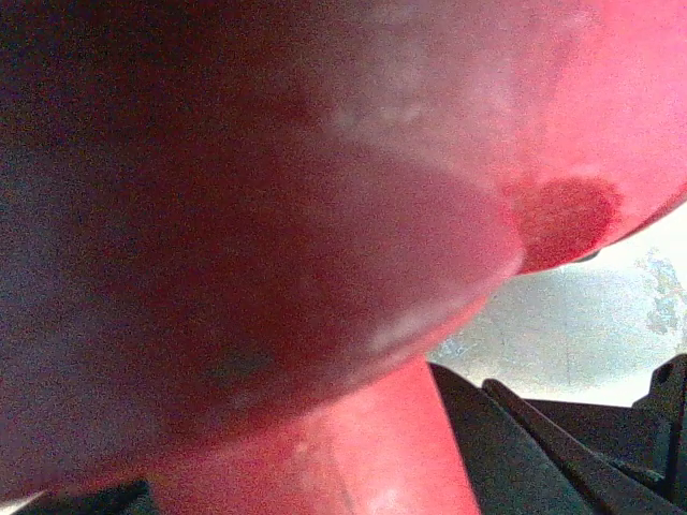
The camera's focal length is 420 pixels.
Of the spot at pixel x=538, y=323 and the spot at pixel x=516, y=481, which one is farther from the camera? Answer in a sentence.
=> Comparing how far the spot at pixel x=516, y=481 and the spot at pixel x=538, y=323 are from the camera, the farther is the spot at pixel x=538, y=323.
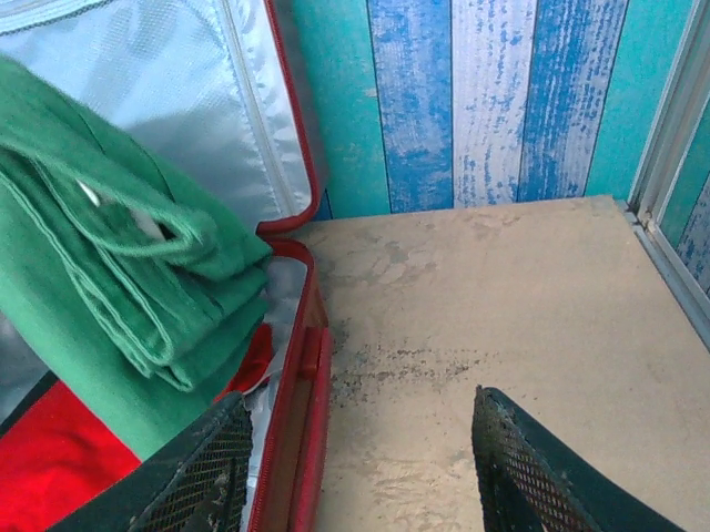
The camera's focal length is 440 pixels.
Of the spot at pixel x=365, y=282 and the spot at pixel x=160, y=33, which one is farther from the camera? Answer in a sentence.
=> Comparing how far the spot at pixel x=160, y=33 and the spot at pixel x=365, y=282 are from the camera, the farther is the spot at pixel x=365, y=282.
